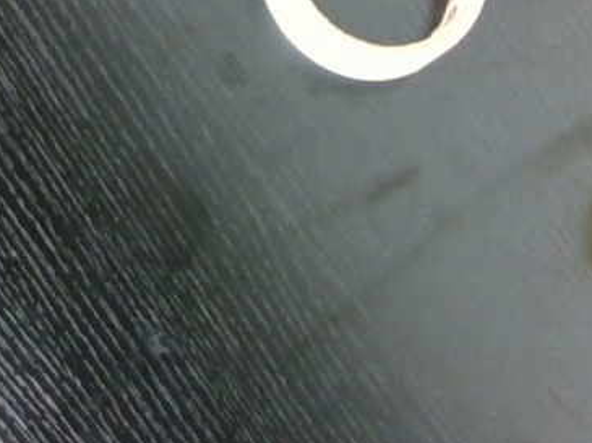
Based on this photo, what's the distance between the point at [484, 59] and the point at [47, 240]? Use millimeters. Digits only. 212
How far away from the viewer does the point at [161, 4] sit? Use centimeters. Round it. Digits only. 41
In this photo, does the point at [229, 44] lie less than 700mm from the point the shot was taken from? Yes
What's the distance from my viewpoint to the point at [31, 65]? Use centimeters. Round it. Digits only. 38
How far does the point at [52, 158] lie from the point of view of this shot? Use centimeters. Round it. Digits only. 38
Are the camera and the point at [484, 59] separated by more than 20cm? Yes
